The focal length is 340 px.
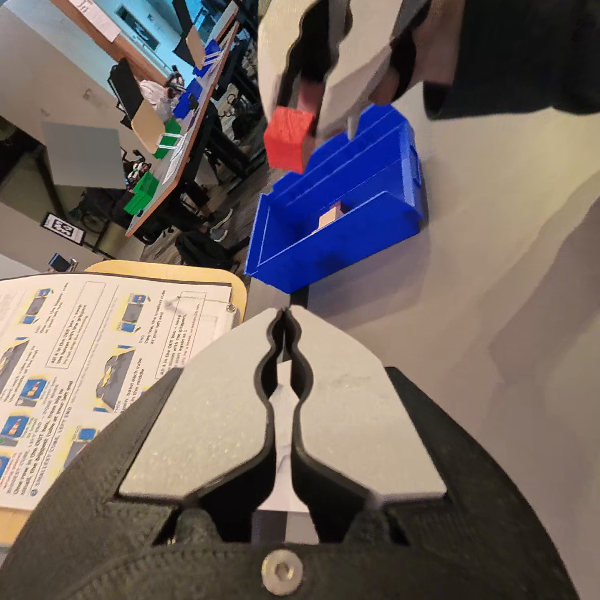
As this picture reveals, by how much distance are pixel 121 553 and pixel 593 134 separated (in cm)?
54.5

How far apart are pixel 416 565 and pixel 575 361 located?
344mm

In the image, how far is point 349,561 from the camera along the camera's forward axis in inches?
1.81

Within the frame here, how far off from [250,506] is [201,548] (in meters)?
0.024

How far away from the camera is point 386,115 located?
1.887 ft

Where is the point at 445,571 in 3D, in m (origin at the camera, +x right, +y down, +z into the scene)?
(0.021, 0.040, 0.046)

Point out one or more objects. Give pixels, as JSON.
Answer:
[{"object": "pale cube", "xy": [328, 219]}]

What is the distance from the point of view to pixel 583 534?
9.53 inches

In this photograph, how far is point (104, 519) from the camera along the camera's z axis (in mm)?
53

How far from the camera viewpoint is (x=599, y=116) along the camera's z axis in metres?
0.413

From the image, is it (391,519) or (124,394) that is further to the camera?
(124,394)

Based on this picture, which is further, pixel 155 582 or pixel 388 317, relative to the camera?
pixel 388 317

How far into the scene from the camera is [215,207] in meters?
3.688

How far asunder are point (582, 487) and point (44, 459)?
1.586 ft

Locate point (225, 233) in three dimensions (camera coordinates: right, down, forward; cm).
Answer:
(-67.5, -56.2, 303.0)

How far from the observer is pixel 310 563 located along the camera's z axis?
0.046 metres

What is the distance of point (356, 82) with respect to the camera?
18.4 cm

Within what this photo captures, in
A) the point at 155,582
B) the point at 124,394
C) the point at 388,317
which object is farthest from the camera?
the point at 388,317
